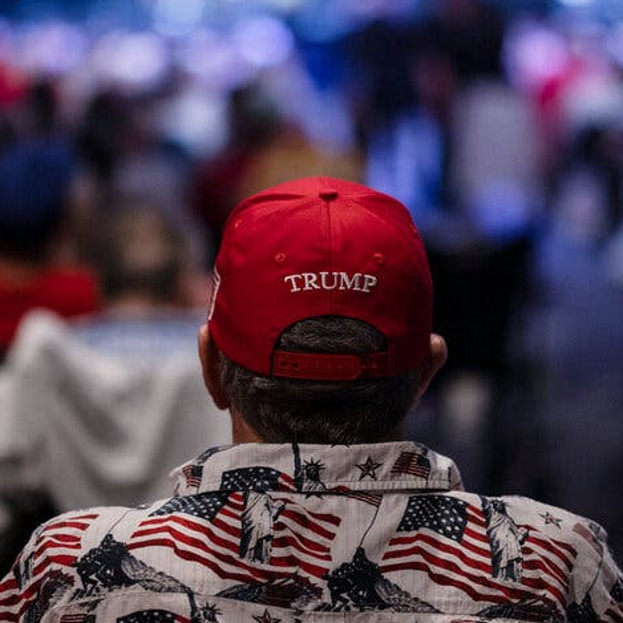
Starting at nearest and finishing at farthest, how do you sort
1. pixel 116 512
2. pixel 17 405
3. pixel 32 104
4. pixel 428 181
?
pixel 116 512
pixel 17 405
pixel 428 181
pixel 32 104

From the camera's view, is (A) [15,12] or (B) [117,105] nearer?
(B) [117,105]

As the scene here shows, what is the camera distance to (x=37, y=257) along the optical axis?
315cm

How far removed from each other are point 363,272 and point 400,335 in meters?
0.07

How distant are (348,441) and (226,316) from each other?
165mm

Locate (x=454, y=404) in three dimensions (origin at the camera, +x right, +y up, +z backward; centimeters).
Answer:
(68, -44, -609)

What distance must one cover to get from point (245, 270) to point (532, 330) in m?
6.49

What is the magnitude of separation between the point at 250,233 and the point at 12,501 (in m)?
1.56

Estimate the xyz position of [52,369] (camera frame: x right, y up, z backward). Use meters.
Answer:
(-0.52, -0.12, -2.59)

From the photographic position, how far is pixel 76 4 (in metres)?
10.8

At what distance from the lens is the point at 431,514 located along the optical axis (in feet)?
3.78

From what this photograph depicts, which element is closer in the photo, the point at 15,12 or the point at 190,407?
the point at 190,407

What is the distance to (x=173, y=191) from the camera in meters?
6.27

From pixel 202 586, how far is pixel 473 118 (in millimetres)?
6007

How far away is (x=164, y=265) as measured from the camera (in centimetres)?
294

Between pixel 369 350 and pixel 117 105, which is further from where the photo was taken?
pixel 117 105

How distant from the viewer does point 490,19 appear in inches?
301

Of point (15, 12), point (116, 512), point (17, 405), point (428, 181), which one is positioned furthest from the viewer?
point (15, 12)

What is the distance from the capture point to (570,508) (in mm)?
4528

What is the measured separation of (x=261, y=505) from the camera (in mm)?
1124

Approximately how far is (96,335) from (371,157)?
16.1ft

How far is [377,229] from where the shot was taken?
1199 mm

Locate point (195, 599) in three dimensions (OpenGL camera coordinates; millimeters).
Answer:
(-98, -244, -1093)
